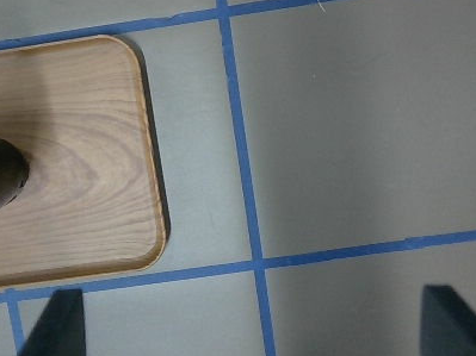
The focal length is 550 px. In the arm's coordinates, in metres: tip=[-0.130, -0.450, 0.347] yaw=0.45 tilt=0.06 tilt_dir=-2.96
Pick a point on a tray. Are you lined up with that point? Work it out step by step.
Tray: at (63, 100)
Going straight down, the gripper lands at: (241, 130)
Offset right in the picture ≈ -0.166 m
Offset up in the picture ≈ 0.029 m
Picture right, in the arm's axes = (cos(yaw), sin(yaw)) = (cos(0.45), sin(0.45)) = (0.900, 0.435)
Picture up, in the arm's axes = (-sin(yaw), cos(yaw)) = (-0.435, 0.900)
Move = offset right × picture right + offset up × picture up = -0.166 × (0.900, 0.435) + 0.029 × (-0.435, 0.900) = (-0.162, -0.046) m
Target = tip + move = (-0.130, -0.450) + (-0.162, -0.046) = (-0.292, -0.496) m
Distance to move = √((-0.162)² + (-0.046)²) = 0.168 m
Lined up (within 0.02 m)? 0.168 ≥ 0.02, so no
